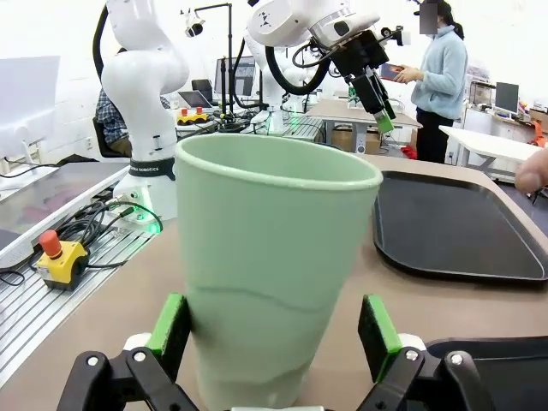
quick check: the spot at (248, 253) or the spot at (478, 82) closer to cam? Answer in a sentence. Answer: It looks like the spot at (248, 253) is nearer.
quick check: the spot at (122, 241) or the spot at (365, 251) closer to cam? Answer in a sentence. Answer: It looks like the spot at (365, 251) is nearer.
quick check: the spot at (129, 44) or the spot at (34, 156) closer to cam? Answer in a sentence. Answer: It looks like the spot at (129, 44) is nearer.
distance from camera to the spot at (311, 155) in millimetres? Tell me briefly. Answer: Estimated at 147 millimetres.
